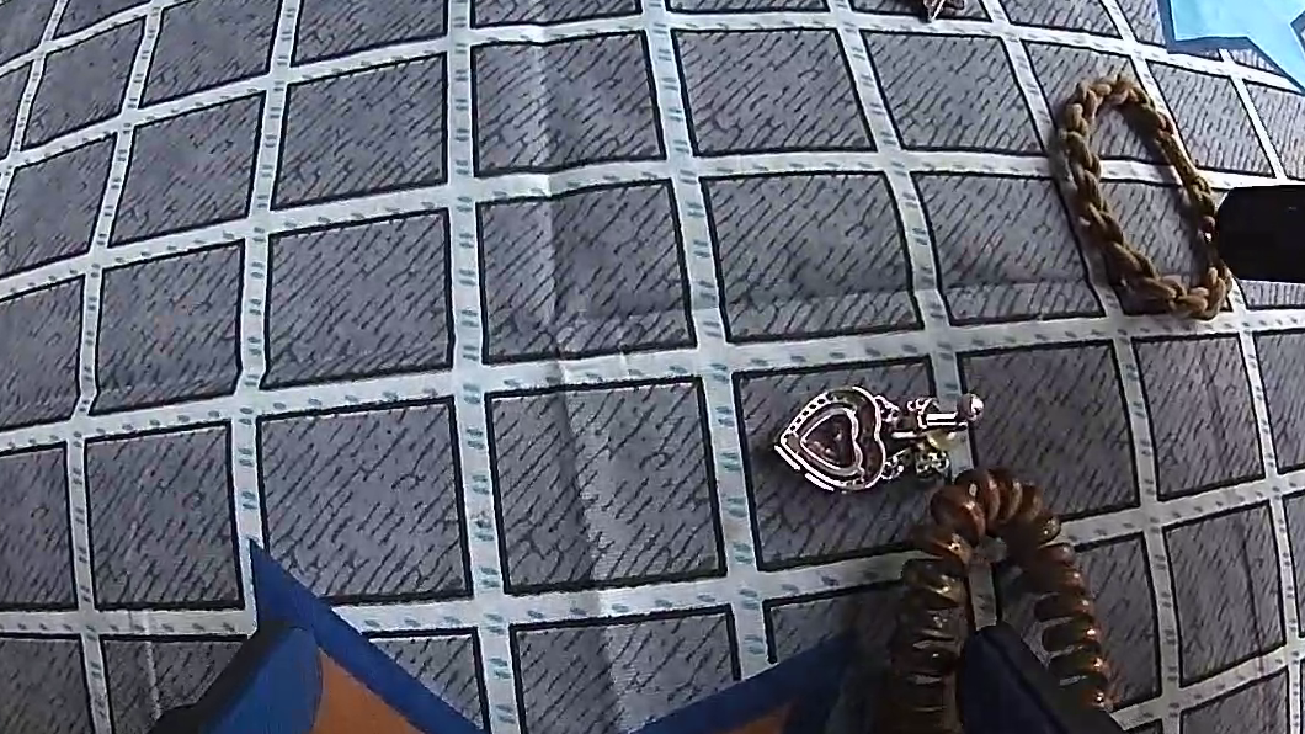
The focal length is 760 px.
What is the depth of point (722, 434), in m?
0.130
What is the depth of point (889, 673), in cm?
11.9
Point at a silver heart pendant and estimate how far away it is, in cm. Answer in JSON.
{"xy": [842, 441], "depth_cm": 12.6}
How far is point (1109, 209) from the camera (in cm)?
14.1
